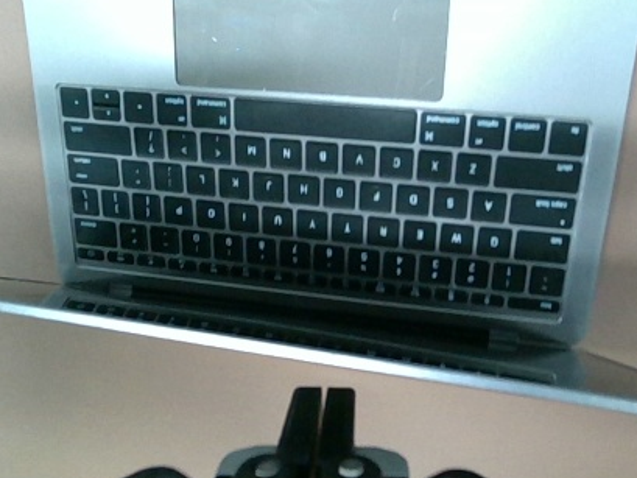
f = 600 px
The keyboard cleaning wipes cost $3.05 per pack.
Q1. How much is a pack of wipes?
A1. $3.05

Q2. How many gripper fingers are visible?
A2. two

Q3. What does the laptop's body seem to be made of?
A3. metal

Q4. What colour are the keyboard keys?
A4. black

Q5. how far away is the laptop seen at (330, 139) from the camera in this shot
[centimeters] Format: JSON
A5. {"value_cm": 30.0}

